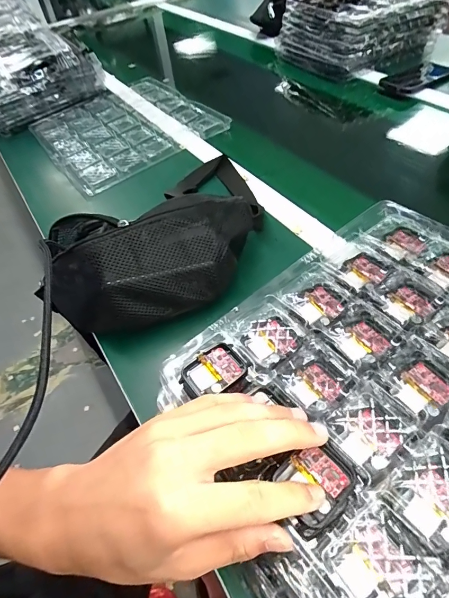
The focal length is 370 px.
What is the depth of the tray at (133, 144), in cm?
77.5
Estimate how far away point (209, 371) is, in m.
0.270
